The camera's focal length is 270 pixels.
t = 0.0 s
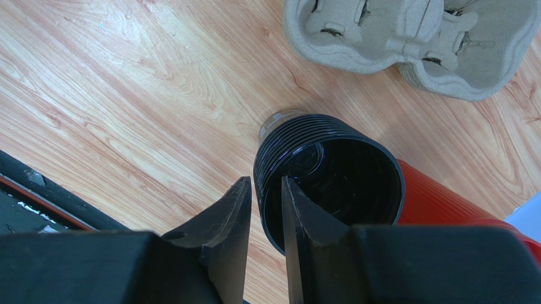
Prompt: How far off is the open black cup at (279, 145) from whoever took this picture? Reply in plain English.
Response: The depth is 17.1 cm.

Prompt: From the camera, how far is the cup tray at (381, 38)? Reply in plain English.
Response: It's 23.2 cm away.

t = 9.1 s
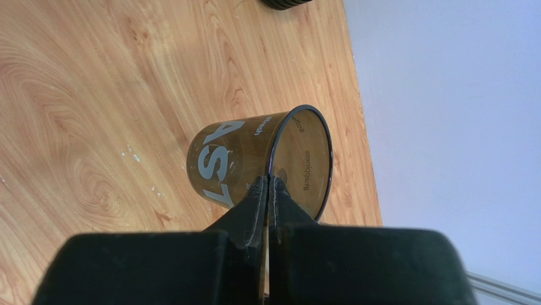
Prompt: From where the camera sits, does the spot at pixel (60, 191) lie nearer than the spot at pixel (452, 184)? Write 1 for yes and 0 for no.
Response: 1

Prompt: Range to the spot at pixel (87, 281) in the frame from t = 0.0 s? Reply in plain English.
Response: Depth: 3.1 cm.

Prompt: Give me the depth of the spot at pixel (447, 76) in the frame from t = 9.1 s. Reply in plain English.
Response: It's 49.8 cm away.

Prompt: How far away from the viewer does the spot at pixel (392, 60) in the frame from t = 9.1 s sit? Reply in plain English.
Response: Maybe 54.3 cm.

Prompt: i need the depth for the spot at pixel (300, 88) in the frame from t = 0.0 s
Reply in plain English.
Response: It's about 28.4 cm away.

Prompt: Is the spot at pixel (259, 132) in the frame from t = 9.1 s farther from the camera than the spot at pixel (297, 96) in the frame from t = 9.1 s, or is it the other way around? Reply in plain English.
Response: The spot at pixel (297, 96) in the frame from t = 9.1 s.

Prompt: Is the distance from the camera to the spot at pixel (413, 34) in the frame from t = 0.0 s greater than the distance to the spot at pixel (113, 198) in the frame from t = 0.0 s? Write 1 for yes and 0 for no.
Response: 0

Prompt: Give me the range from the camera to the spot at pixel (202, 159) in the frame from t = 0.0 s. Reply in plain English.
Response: Estimated at 29.6 cm.

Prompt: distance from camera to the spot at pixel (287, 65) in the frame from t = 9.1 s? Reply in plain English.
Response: Looks like 43.8 cm.

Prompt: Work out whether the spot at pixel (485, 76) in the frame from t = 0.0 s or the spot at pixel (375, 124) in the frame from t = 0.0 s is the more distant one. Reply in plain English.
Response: My answer is the spot at pixel (375, 124) in the frame from t = 0.0 s.

